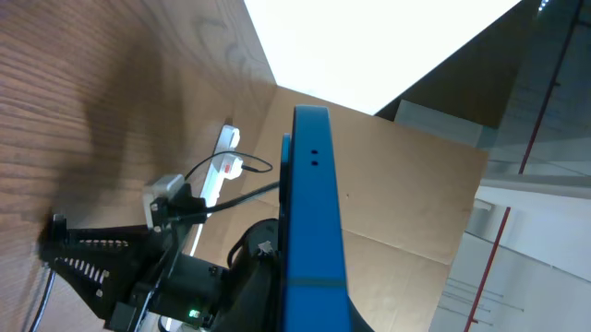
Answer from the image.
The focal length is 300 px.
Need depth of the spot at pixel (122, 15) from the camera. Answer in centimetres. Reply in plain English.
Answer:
It's roughly 26.4 centimetres from the lens.
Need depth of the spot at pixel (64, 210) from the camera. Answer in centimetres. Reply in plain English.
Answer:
It's roughly 27.3 centimetres from the lens.
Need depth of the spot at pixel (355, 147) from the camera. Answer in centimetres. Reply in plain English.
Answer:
It's roughly 104.0 centimetres from the lens.
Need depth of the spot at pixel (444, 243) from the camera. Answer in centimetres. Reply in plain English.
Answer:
It's roughly 100.8 centimetres from the lens.
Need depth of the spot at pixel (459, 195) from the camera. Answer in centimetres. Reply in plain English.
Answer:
It's roughly 99.7 centimetres from the lens.
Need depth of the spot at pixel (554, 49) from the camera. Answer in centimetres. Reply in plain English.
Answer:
It's roughly 270.2 centimetres from the lens.
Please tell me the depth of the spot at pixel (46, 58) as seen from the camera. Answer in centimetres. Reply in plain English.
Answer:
20.9 centimetres or so.
